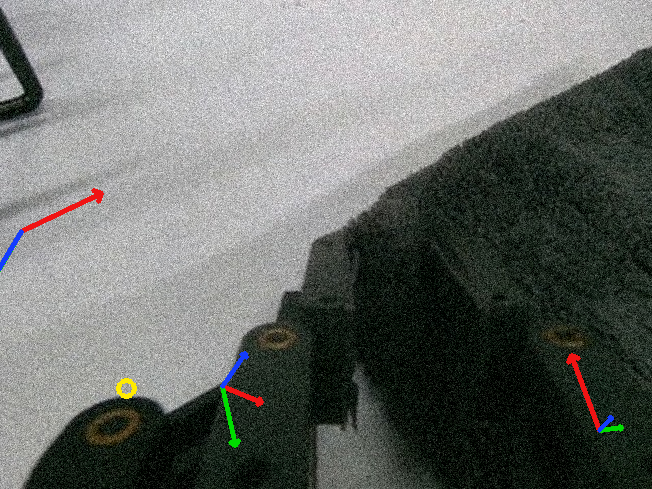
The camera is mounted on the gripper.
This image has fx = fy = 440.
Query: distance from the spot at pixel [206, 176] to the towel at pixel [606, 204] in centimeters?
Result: 10.1
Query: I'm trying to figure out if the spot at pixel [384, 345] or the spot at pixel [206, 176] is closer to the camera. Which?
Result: spot at pixel [384, 345]
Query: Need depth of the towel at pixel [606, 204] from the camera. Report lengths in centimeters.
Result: 10.1
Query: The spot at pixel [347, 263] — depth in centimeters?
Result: 8.6
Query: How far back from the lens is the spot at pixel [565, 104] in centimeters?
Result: 11.8
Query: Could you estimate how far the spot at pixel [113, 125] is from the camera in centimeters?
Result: 12.3
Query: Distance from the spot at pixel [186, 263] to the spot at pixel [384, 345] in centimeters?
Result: 5.3
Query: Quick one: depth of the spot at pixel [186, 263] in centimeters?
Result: 11.1
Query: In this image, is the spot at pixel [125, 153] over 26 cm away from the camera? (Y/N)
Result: N
